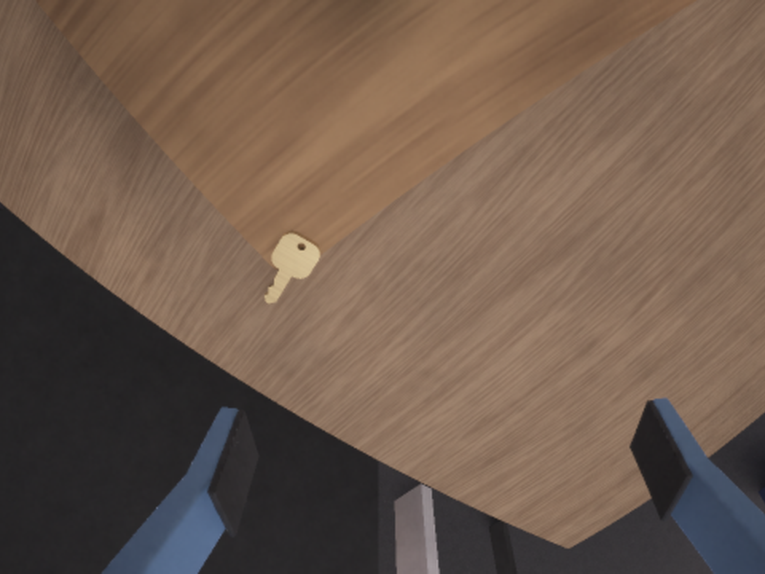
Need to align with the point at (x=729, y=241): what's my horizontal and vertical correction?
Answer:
right by 171 mm and up by 6 mm
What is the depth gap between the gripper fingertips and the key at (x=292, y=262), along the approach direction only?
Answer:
approximately 111 mm
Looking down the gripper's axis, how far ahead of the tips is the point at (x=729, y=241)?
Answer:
approximately 125 mm
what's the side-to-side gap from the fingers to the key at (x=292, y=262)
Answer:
left by 66 mm
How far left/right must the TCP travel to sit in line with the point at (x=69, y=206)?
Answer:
left by 188 mm
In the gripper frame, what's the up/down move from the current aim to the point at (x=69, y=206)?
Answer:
up by 33 mm
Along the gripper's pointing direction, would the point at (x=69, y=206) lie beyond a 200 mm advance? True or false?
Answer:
false
